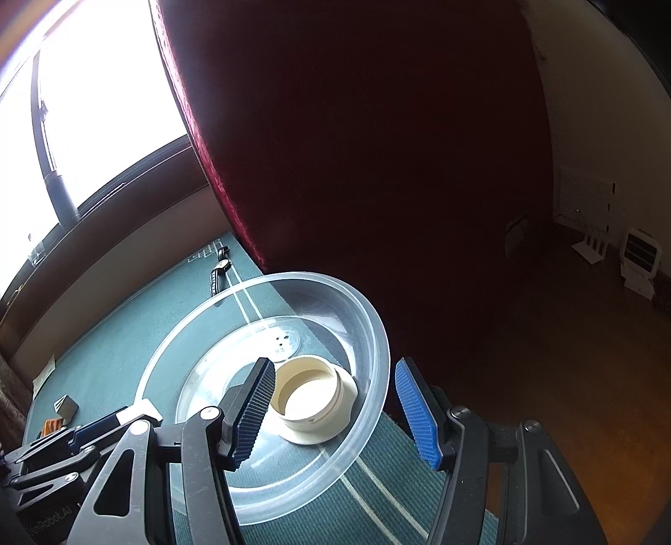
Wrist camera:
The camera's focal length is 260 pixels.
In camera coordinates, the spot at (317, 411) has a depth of 5.5 in.
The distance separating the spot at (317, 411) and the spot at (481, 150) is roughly 29.8 in.
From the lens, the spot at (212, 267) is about 16.5 in away.
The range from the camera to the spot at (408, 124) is 16.3 in.
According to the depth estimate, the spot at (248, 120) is 11.6 in from the camera.
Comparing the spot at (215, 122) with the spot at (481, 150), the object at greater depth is the spot at (481, 150).
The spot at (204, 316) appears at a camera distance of 10.0 in.
